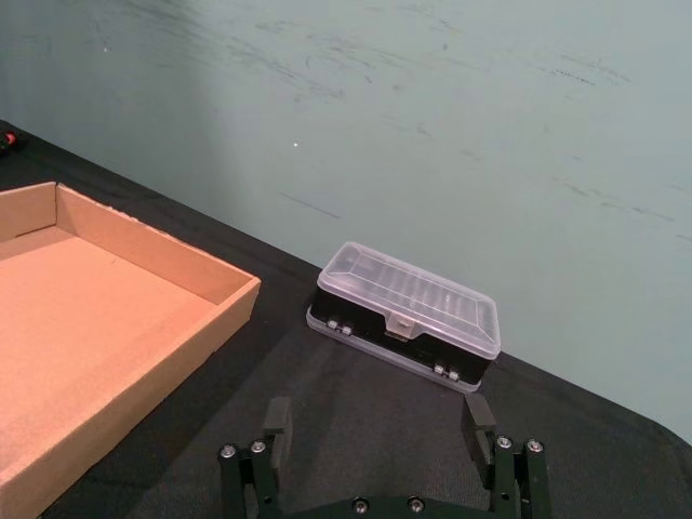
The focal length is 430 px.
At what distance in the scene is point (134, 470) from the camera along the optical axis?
211 mm

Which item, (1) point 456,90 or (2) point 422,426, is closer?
(2) point 422,426

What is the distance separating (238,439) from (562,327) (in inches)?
22.37

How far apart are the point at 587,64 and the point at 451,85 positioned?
0.17 m

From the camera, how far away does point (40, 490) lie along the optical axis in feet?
0.56

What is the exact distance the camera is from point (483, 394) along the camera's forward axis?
36.2cm

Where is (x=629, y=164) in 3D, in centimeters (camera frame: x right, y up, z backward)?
(37.0, 12.4, -54.8)

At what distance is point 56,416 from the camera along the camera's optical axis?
8.69 inches

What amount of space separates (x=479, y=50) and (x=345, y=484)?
54.8 centimetres

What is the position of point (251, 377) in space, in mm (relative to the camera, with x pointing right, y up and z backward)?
(-64, -80, -291)

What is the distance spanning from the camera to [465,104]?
23.23 inches

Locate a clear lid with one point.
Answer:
[406,314]

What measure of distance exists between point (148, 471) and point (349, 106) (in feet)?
1.84

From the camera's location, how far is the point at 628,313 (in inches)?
24.06

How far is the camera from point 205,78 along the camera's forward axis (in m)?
0.71

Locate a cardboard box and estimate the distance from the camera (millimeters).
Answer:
[207, 281], 339 millimeters

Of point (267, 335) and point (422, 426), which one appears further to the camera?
point (267, 335)

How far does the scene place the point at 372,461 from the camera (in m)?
0.26

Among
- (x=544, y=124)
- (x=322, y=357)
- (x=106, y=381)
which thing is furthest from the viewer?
(x=544, y=124)
